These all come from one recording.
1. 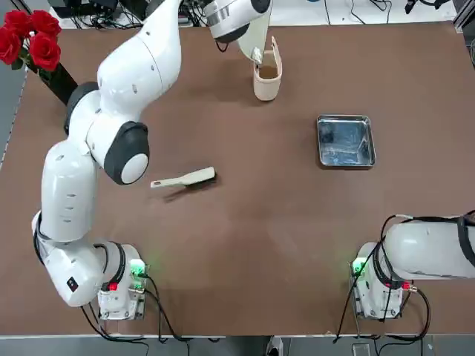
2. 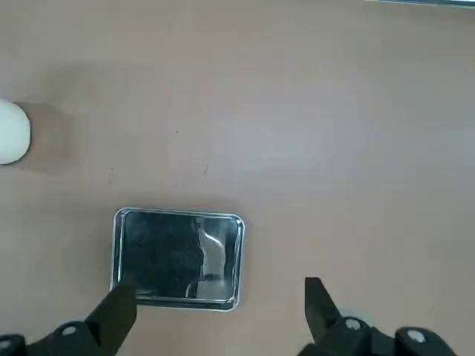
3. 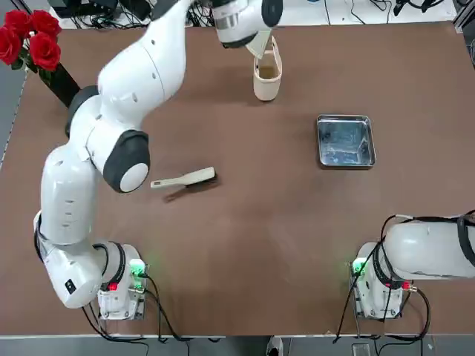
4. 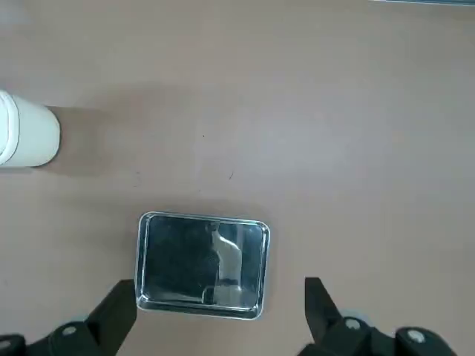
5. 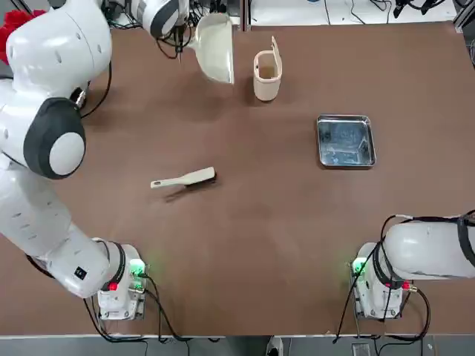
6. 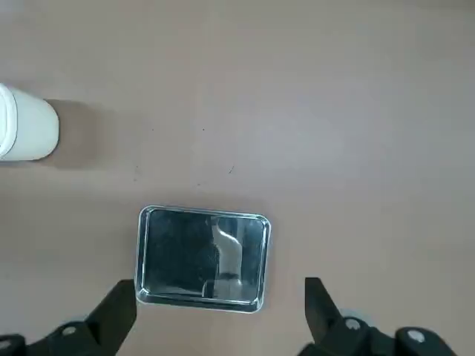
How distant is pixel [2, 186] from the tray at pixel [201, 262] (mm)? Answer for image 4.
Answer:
~442 millimeters
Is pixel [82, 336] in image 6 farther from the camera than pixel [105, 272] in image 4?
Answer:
No
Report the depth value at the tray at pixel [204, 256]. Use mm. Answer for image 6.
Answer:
~586 millimeters
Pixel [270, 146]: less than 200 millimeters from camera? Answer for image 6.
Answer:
No
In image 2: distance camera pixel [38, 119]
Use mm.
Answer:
~578 millimeters
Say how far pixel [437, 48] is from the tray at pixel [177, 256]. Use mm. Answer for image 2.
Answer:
~700 millimeters
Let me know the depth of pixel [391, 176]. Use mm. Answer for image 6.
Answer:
~582 millimeters
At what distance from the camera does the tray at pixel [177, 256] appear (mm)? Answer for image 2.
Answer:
~593 millimeters
